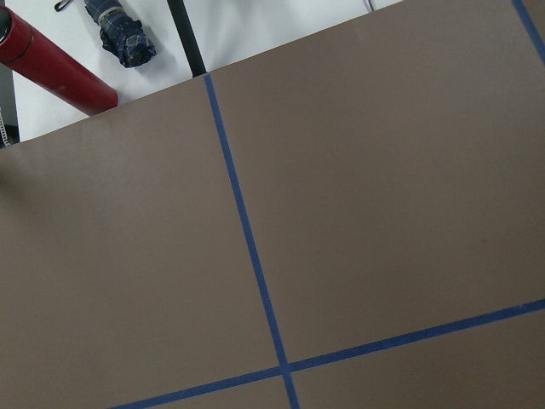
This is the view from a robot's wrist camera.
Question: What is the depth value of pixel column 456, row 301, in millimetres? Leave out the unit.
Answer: 435

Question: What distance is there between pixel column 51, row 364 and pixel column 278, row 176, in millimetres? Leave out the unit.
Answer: 385

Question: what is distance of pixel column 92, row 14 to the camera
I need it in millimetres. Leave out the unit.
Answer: 683

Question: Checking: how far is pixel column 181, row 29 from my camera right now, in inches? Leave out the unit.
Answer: 23.4

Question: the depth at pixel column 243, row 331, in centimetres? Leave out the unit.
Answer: 47.5

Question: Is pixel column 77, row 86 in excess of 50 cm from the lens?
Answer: yep

